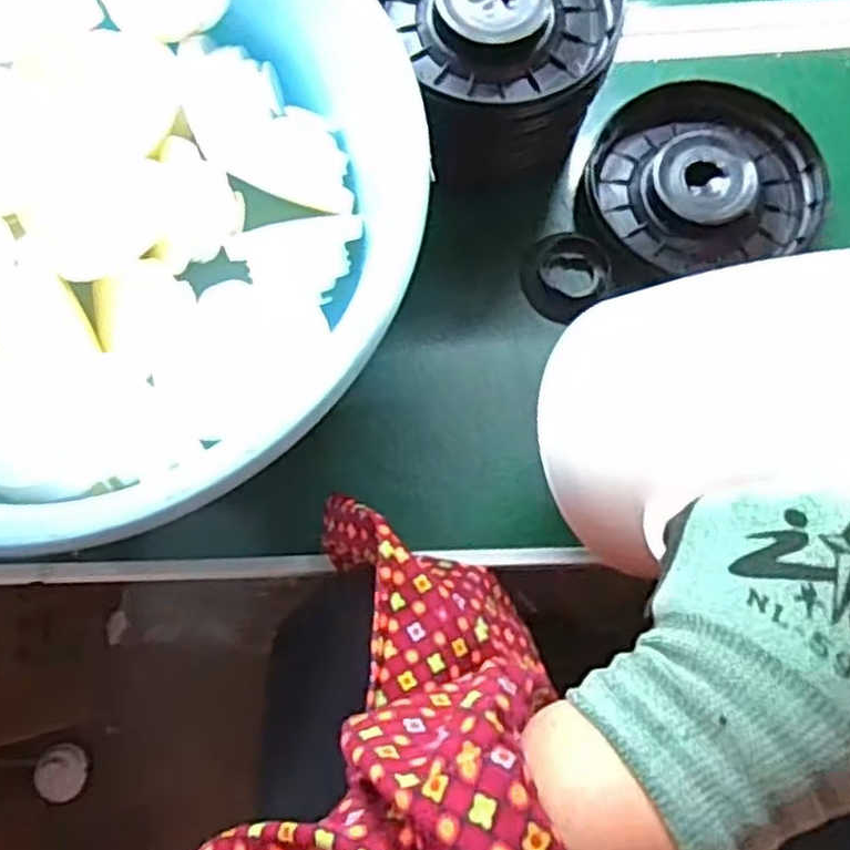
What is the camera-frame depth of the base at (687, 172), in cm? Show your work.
Edge pixels: (576, 188), (829, 188)
True span across the line of sight ≈ 16.3 cm
Apparent span = 829 - 576 = 253 px
Focal length ≈ 830 px
Depth = focal length * true span / apparent span = 830 * 16.3 / 253 = 53.5 cm
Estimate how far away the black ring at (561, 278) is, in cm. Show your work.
Edge pixels: (527, 301), (603, 248)
True span across the line of sight ≈ 5.9 cm
Apparent span = sqrt((603 - 527)^2 + (301 - 248)^2) = 93 px
Depth = focal length * true span / apparent span = 830 * 5.9 / 93 = 52.7 cm
